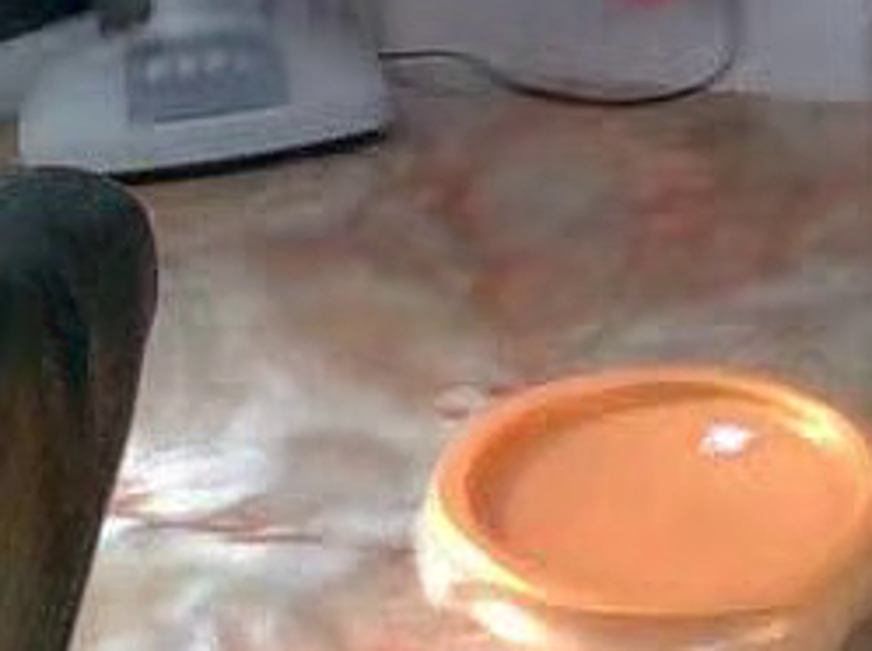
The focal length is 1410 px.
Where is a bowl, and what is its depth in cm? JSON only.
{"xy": [667, 533], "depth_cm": 38.0}
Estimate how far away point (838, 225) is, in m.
0.68
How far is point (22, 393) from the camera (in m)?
0.08
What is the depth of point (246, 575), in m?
0.45
